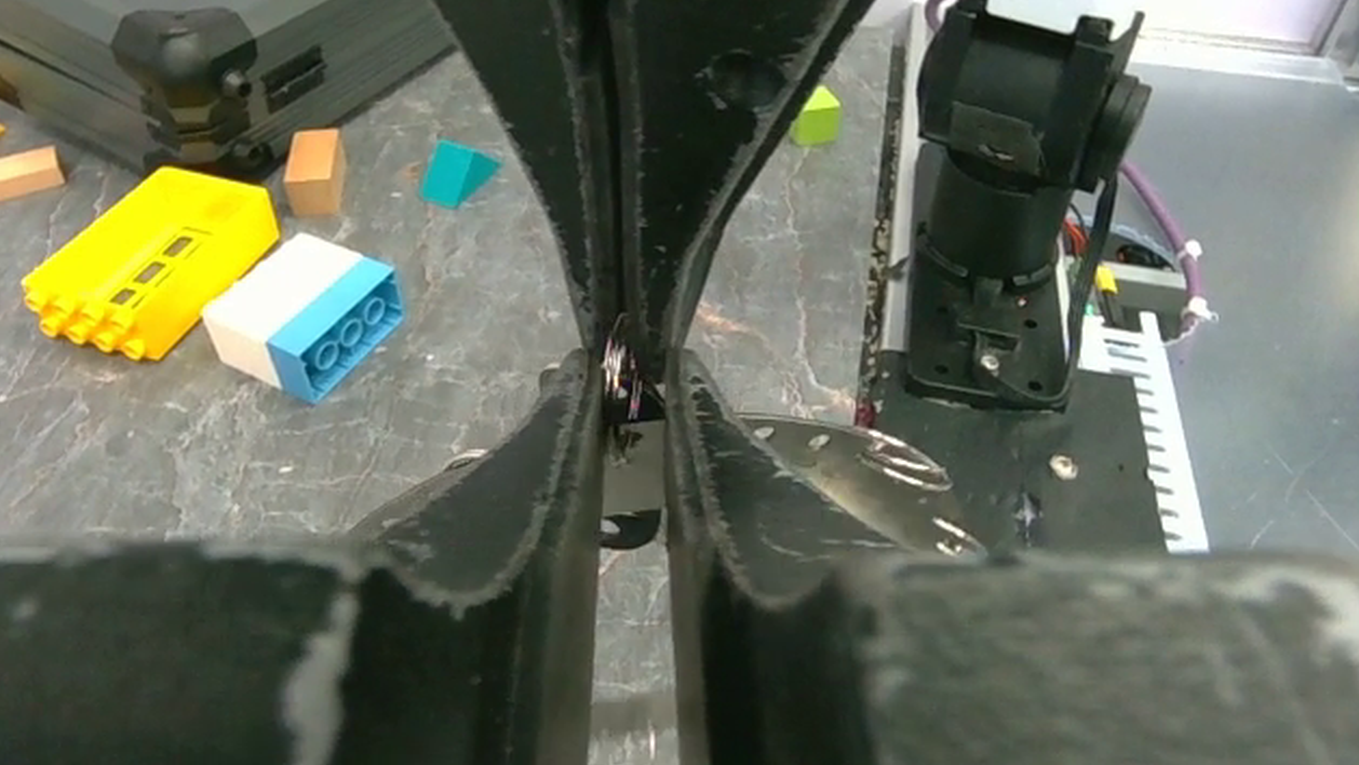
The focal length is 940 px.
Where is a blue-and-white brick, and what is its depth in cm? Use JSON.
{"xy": [310, 312], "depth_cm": 40.8}
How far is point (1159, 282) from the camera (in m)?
0.466
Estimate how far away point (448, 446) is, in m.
0.392
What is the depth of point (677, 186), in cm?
10.6
